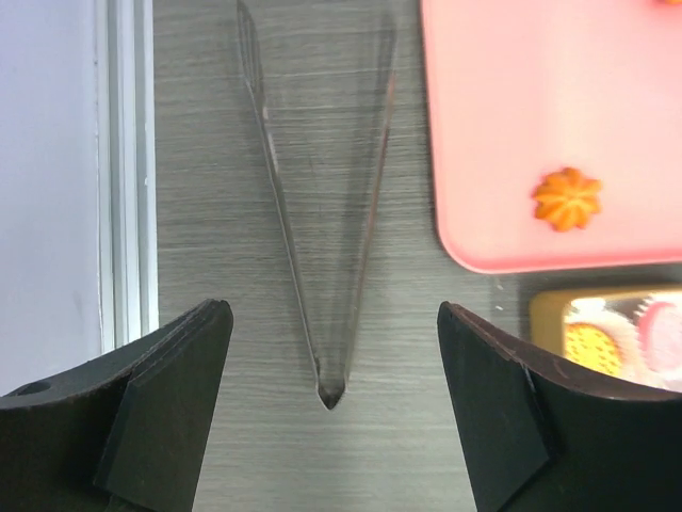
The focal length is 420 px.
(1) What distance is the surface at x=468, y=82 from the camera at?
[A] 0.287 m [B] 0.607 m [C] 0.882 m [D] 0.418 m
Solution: [A]
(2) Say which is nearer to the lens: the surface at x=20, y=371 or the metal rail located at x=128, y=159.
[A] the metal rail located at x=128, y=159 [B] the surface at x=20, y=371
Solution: [B]
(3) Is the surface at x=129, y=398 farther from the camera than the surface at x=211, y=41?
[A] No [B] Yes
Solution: [A]
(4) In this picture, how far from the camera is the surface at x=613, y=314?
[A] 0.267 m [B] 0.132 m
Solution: [A]
